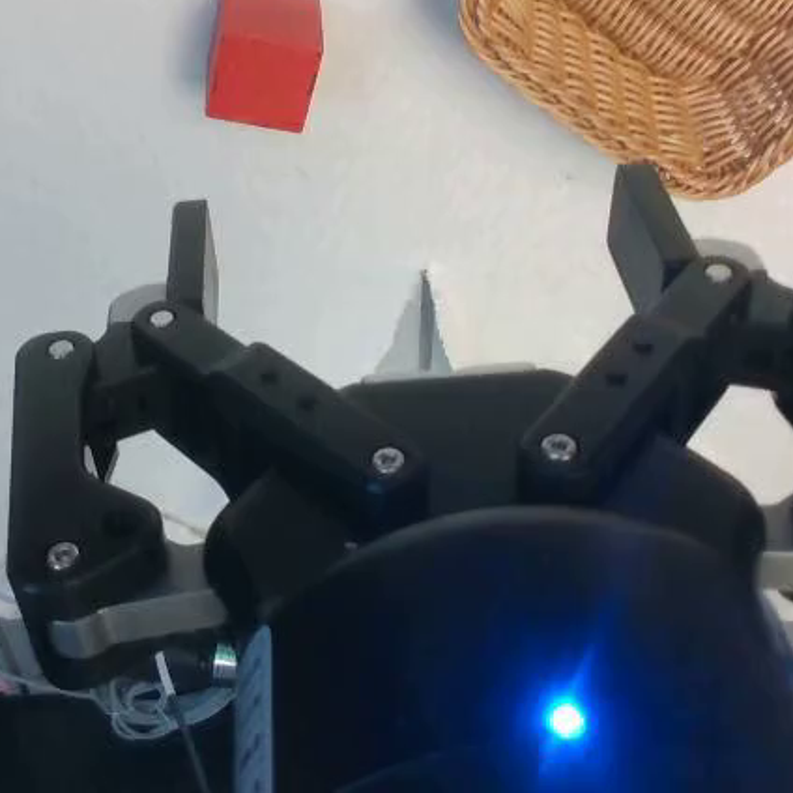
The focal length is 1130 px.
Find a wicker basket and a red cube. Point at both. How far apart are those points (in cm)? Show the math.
Wicker basket: at (687, 27), depth ≈ 56.4 cm
Red cube: at (266, 45), depth ≈ 52.9 cm
Difference across the image ≈ 20.8 cm
Depth difference = 56.4 - 52.9 = 3.5 cm
Straight-line distance = sqrt(difference across the image^2 + depth difference^2) = sqrt(20.8^2 + 3.5^2) = 21.1 cm
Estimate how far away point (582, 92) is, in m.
0.546
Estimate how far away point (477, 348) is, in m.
0.749
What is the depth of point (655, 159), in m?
0.564
